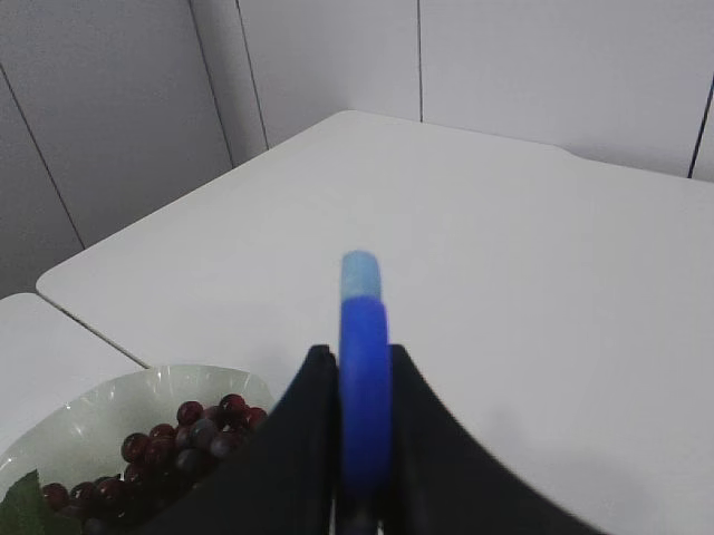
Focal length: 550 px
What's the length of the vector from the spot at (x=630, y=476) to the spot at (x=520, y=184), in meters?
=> about 0.429m
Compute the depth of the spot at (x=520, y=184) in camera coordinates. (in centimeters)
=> about 72.9cm
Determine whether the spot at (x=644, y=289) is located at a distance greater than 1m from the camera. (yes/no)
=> no
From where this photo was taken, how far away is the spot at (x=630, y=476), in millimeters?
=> about 373mm
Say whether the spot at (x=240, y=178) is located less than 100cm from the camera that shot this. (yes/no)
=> yes
